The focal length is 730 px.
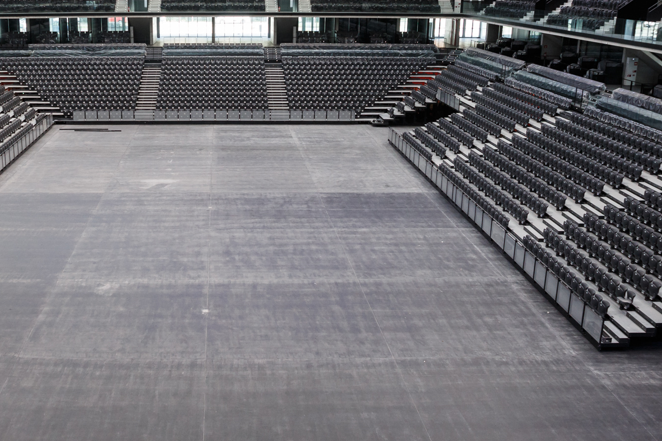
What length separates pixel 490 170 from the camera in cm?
2454

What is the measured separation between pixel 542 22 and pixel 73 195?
21.7m

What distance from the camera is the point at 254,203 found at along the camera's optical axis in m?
22.7

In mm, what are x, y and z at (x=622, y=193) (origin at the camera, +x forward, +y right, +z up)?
(21116, 7757, 813)

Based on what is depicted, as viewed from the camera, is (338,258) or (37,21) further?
(37,21)

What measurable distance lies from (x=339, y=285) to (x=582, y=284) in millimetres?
5148

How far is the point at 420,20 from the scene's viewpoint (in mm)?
41412

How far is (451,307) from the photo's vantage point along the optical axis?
54.6 feet

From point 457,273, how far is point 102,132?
64.7ft

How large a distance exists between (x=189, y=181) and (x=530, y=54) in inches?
759

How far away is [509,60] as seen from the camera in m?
34.4

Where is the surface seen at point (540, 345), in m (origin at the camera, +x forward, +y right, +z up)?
(15.33, 4.02, -2.42)

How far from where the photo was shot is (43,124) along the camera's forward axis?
3135 centimetres

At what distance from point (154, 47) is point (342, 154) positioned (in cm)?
1588

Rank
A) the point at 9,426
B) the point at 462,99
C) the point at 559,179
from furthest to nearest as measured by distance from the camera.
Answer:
the point at 462,99, the point at 559,179, the point at 9,426

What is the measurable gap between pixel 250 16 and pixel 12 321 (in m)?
28.2

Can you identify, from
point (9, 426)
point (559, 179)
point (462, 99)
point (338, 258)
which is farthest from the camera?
point (462, 99)

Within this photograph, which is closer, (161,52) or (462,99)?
(462,99)

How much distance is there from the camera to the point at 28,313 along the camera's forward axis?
14967 millimetres

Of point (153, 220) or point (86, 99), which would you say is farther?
point (86, 99)

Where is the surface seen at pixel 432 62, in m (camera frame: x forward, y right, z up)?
(39.54, 5.27, 8.47)

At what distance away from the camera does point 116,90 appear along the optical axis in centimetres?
3504

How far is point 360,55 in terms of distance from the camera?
39.5 meters
